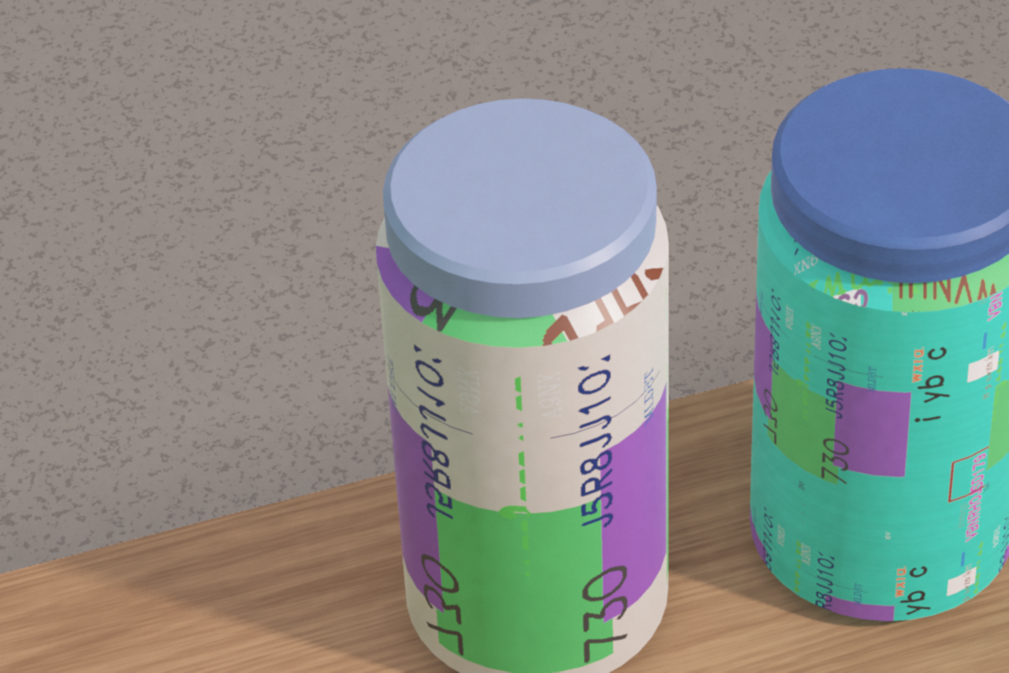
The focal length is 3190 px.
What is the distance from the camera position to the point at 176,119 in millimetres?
2410

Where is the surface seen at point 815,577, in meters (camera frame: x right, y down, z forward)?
(0.083, 0.064, 0.848)

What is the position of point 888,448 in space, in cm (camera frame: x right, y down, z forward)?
(9.7, 2.8, 80.4)

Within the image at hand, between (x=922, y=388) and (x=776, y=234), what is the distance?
0.173 feet

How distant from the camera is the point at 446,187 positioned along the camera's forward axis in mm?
759

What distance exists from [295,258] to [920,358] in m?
1.537

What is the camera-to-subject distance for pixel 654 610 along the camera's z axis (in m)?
0.845

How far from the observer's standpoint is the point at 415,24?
8.135 ft

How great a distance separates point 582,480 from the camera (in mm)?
785

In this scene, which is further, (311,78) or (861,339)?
(311,78)

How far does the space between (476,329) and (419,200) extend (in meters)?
0.034

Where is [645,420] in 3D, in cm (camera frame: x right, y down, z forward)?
(3.5, 2.1, 78.8)

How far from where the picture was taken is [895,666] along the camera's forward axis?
84.8 centimetres

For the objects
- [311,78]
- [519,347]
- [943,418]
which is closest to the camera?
[519,347]

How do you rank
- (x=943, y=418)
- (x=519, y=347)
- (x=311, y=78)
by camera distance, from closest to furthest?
(x=519, y=347)
(x=943, y=418)
(x=311, y=78)

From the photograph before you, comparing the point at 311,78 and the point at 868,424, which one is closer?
the point at 868,424

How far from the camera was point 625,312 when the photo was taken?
2.477 ft

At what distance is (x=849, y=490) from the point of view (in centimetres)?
81.8

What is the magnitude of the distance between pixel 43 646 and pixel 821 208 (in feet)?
0.822

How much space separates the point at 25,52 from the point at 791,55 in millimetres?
592

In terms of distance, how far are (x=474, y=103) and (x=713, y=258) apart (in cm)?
24.6

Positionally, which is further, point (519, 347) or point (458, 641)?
point (458, 641)

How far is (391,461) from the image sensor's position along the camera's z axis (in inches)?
84.71
